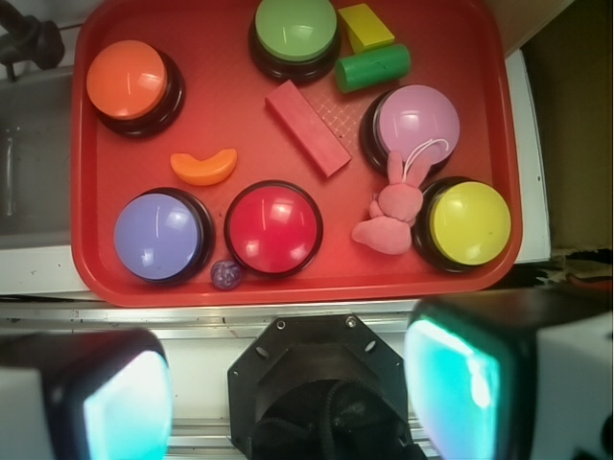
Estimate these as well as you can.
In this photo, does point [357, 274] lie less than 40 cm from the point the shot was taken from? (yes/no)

yes

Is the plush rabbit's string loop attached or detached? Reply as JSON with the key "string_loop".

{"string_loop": "attached"}

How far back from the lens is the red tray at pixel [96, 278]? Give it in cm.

28.0 cm

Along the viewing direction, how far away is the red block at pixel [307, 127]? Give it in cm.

27.6 cm

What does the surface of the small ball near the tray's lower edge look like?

It is dark purple with a mottled, speckled look.

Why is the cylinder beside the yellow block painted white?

The cylinder beside the yellow block is not white; it is green.

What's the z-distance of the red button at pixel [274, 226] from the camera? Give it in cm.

25.9 cm

